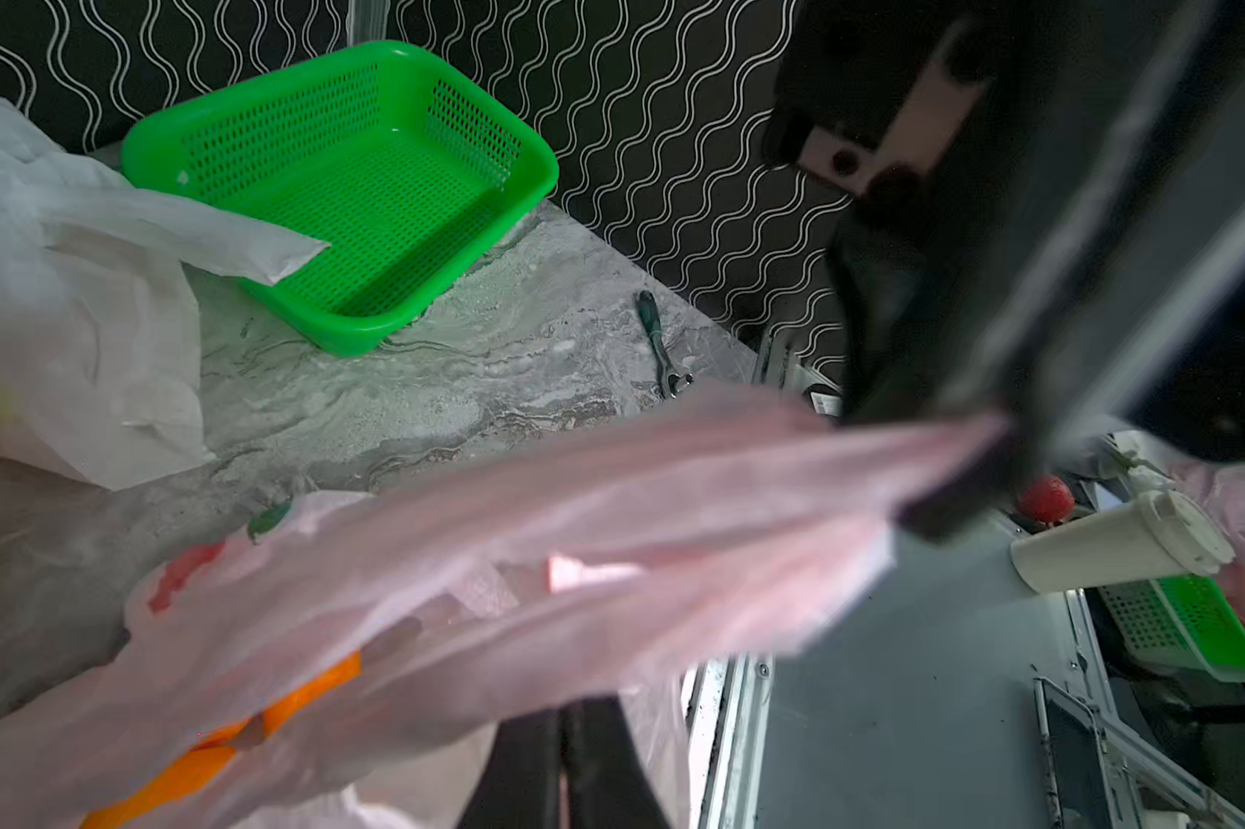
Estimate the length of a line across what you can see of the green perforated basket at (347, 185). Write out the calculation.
Actual size ≈ 27.1 cm
Edge pixels: (253, 79), (459, 277)
Size in the image = sqrt((459 - 253)^2 + (277 - 79)^2) = 286 px
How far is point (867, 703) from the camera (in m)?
0.508
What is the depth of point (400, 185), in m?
0.614
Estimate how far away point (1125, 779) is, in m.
0.572
